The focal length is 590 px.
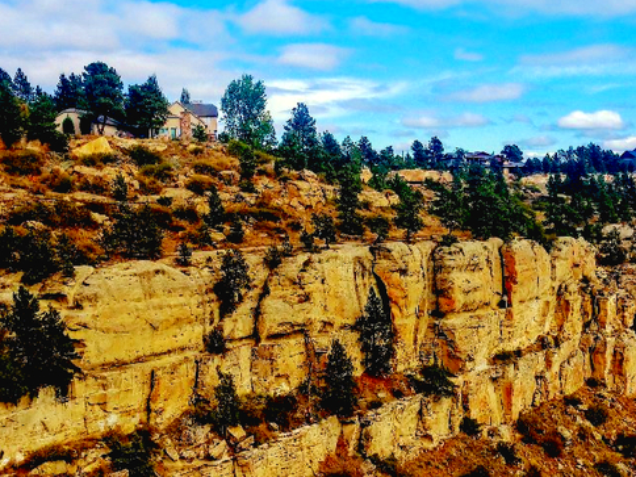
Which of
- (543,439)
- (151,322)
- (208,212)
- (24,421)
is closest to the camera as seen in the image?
(24,421)

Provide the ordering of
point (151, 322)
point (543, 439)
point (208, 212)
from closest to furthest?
1. point (151, 322)
2. point (543, 439)
3. point (208, 212)

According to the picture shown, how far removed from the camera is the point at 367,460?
1316 inches

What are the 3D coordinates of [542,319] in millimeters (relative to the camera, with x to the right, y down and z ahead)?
(18765, 6818, 47358)

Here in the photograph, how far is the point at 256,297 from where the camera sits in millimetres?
36218

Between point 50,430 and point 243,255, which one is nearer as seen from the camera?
point 50,430

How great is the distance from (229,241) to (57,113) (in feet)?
122

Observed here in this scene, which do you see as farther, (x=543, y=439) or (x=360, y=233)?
(x=360, y=233)

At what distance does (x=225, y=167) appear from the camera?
6371 centimetres

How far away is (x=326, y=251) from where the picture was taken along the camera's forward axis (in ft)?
132

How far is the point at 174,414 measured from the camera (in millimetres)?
31423

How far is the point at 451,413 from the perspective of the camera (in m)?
37.7

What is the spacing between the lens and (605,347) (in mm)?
47090

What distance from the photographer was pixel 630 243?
6813 centimetres

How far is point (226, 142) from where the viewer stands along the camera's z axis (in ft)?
262

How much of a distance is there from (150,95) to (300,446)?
54.5 metres

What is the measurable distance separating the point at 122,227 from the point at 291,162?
33.9m

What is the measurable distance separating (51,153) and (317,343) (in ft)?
114

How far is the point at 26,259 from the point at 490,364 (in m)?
30.0

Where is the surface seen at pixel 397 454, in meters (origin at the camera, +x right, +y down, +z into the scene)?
(4.86, 13.06, 34.92)

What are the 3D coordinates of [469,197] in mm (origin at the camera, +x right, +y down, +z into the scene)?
(20164, -5316, 76809)

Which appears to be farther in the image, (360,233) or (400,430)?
(360,233)

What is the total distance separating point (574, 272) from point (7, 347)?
43850mm
